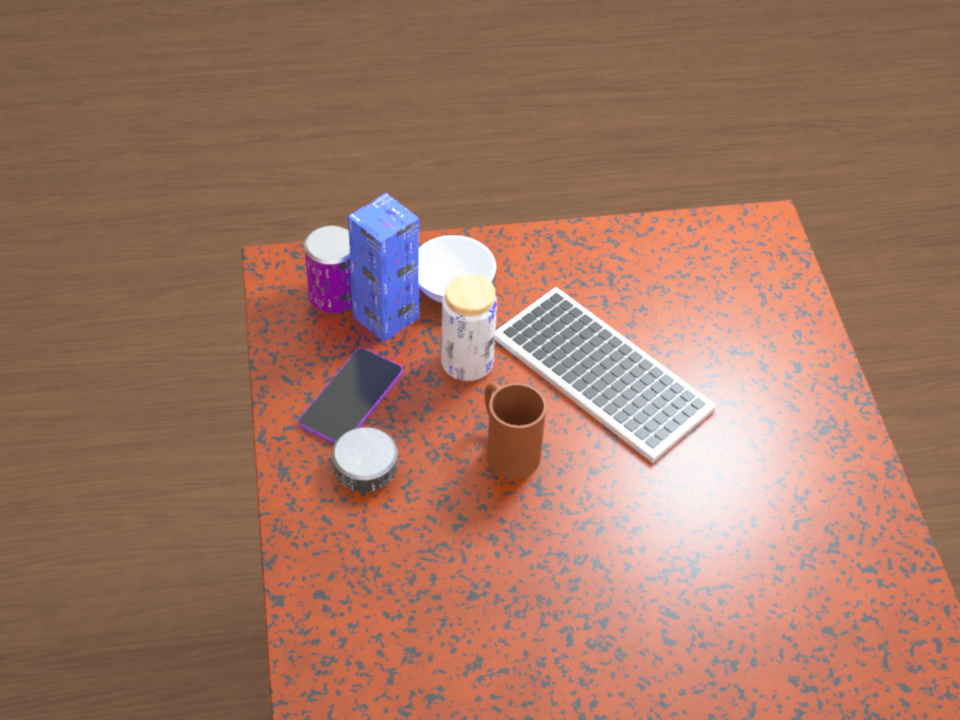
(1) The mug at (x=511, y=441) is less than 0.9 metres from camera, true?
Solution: No.
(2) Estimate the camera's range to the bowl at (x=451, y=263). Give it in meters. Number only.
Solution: 2.13
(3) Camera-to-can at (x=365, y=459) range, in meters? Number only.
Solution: 1.86
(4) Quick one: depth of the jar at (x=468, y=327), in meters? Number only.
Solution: 1.90
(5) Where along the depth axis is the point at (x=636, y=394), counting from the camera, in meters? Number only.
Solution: 1.97
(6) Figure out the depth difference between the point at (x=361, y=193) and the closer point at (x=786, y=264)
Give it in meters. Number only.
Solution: 1.26
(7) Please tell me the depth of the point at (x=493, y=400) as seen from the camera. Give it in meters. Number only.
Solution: 1.84
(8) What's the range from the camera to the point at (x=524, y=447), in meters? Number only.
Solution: 1.84
